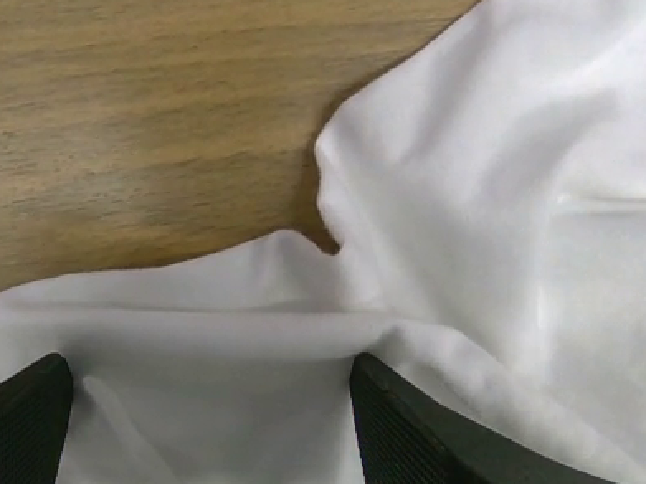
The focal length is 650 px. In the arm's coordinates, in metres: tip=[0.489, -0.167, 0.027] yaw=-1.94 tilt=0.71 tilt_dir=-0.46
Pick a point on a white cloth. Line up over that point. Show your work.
White cloth: pixel (539, 195)
Spot straight below the gripper: (206, 368)
Offset right in the image: about 0.074 m
Offset up in the image: about 0.038 m
Image right, in the arm's axes = (cos(yaw), sin(yaw)) = (cos(-1.94), sin(-1.94)) = (-0.361, -0.933)
Image up, in the arm's axes = (-sin(yaw), cos(yaw)) = (0.933, -0.361)
Move = offset right * image right + offset up * image up = 0.074 * (-0.361, -0.933) + 0.038 * (0.933, -0.361) = (0.009, -0.083) m
Goal = tip + move = (0.489, -0.167) + (0.009, -0.083) = (0.498, -0.250) m
Distance to move = sqrt(0.009^2 + (-0.083)^2) = 0.083 m
Lined up before moving (within 0.02 m)? 0.083 >= 0.02, so no
